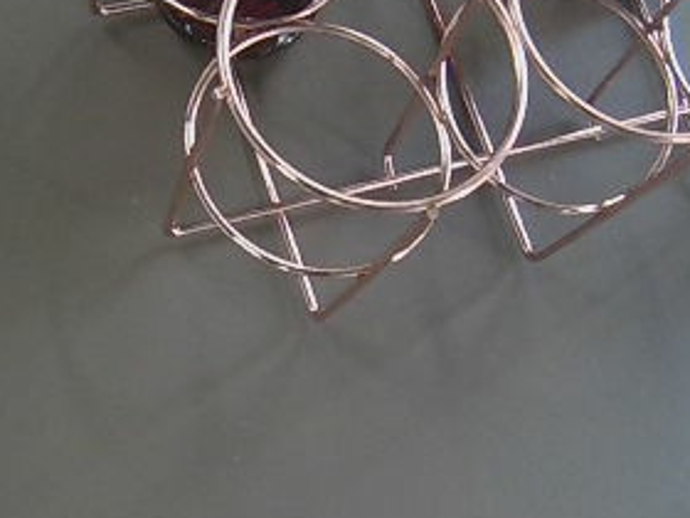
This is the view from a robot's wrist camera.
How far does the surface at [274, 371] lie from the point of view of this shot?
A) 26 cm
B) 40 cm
B)
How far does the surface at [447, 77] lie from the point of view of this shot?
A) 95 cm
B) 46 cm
B)
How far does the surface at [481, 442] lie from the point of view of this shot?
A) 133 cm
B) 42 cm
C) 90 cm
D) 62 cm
B)
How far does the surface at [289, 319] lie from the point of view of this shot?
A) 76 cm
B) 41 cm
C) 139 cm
B)
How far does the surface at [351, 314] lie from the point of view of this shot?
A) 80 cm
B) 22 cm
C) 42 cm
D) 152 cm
C)
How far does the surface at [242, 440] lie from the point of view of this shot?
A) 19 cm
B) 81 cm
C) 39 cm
C)
